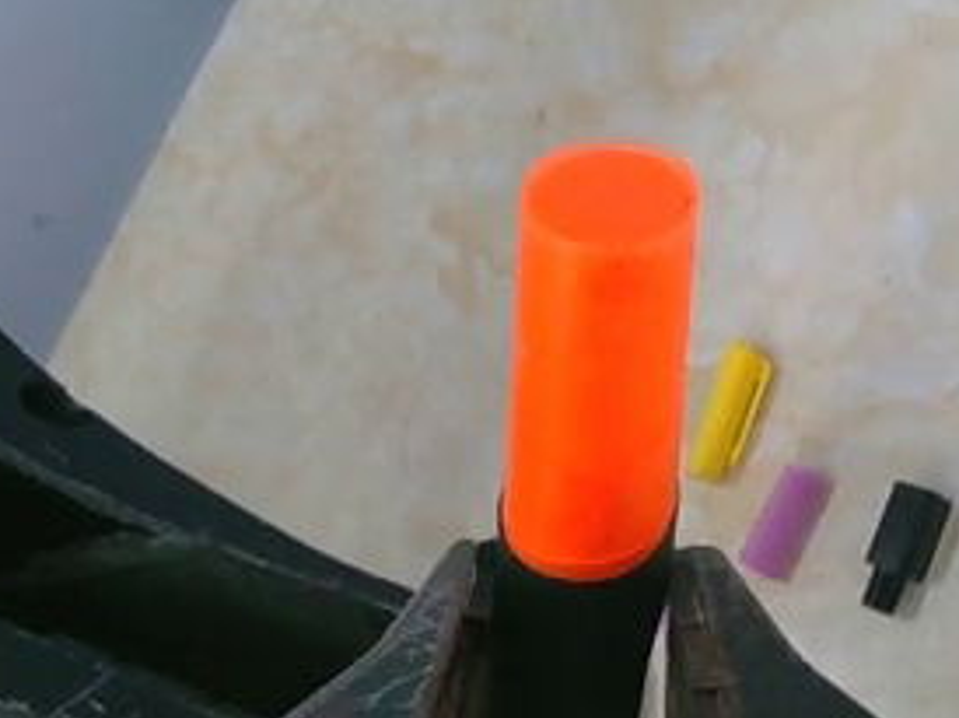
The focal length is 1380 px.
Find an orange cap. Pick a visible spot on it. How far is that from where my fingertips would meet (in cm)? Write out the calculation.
Where the fingertips would meet: pixel (598, 579), depth ~ 14.9 cm
Orange cap: pixel (607, 243), depth ~ 10.9 cm
Ahead = object depth - fingertip depth = 10.9 - 14.9 = -4.0 cm
Right of the fingertips ~ 0.2 cm
Down from the fingertips ~ -3.2 cm
Distance = sqrt(ahead**2 + right**2 + down**2) = sqrt((-4.0)**2 + 0.2**2 + (-3.2)**2) = 5.1 cm
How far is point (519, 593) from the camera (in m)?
0.124
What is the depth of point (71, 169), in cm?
65.2
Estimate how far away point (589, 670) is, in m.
0.127
